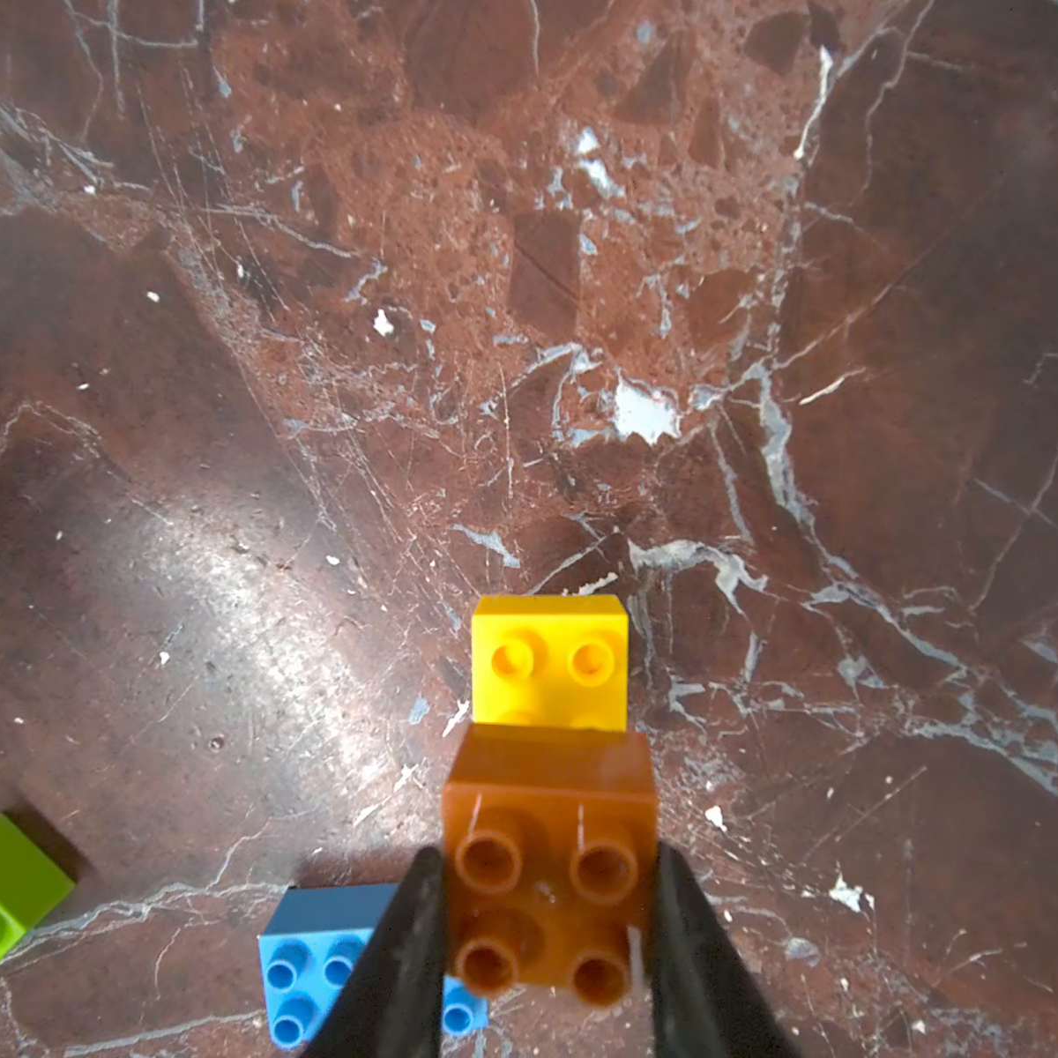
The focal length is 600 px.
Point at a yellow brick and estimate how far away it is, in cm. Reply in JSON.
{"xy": [547, 641], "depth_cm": 12.1}
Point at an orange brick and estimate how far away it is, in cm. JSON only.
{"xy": [547, 802], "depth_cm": 8.8}
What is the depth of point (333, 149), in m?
0.16
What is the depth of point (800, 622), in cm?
18.0
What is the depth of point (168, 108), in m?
0.16
